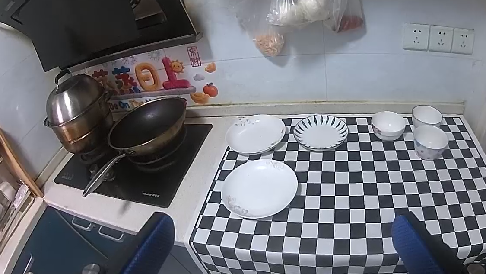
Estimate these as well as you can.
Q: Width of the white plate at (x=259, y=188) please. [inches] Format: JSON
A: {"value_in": 8.4}
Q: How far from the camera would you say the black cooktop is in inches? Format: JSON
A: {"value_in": 31.0}
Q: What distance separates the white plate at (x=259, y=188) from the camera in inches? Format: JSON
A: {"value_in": 28.5}
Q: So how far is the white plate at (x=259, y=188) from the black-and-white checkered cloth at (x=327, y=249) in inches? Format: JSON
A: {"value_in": 10.3}
